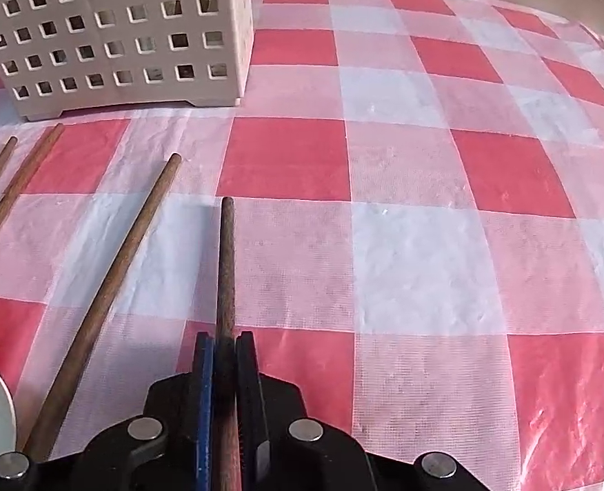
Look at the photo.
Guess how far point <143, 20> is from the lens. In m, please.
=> About 0.171 m
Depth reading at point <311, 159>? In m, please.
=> About 0.191 m
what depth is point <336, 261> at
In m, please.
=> About 0.157 m
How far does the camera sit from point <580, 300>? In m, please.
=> About 0.148 m
